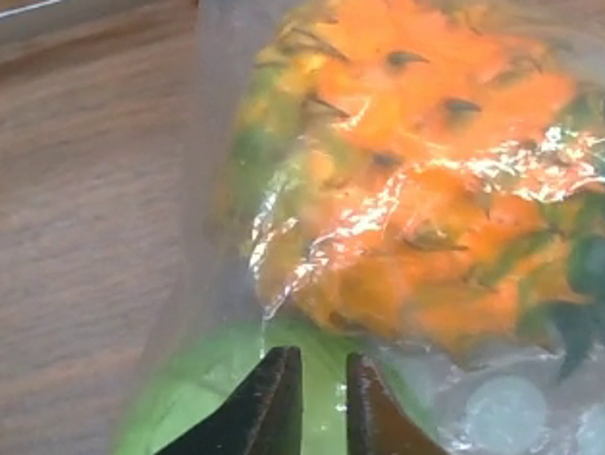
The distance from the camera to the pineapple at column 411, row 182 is 185 millimetres.
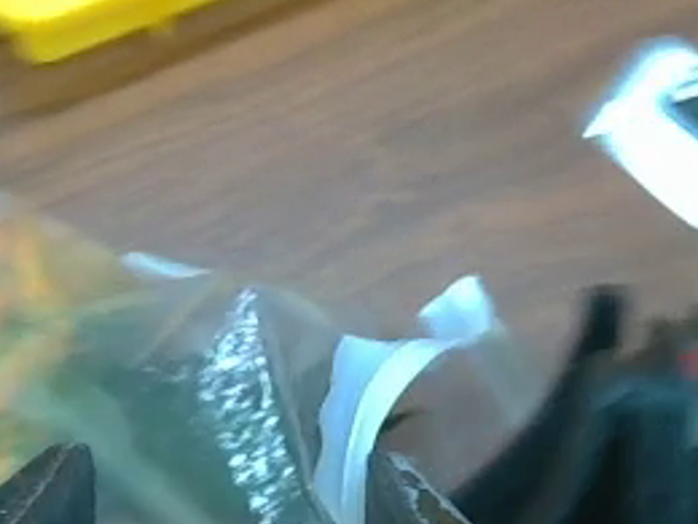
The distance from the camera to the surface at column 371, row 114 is 424 millimetres.
